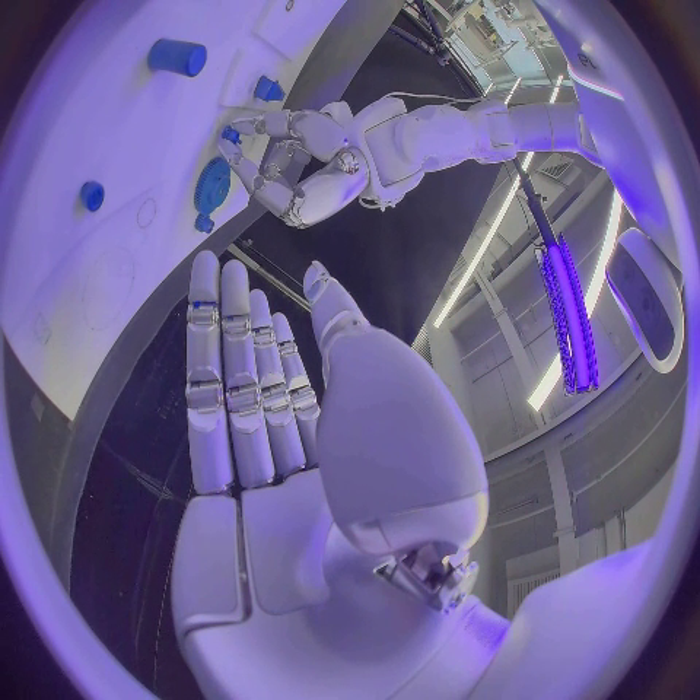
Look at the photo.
I'd like to know the distance between the spot at (511, 286) and the spot at (503, 311). [centimetres] Format: JSON
=> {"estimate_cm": 58.9}
In this picture, how far from the camera is the spot at (511, 286), in centimetres? Format: JSON
=> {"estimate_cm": 196.2}
How far is the spot at (382, 236) from me, looking through this camera, in centimetres? Format: JSON
=> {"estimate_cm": 95.3}
Not the pixel distance, the real one: how far is the spot at (432, 226) from the spot at (410, 204), in centimetres? Format: JSON
=> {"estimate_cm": 16.5}
What is the Euclidean distance between the spot at (382, 236) and the spot at (426, 295), in centimetres? Format: JSON
=> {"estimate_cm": 42.3}
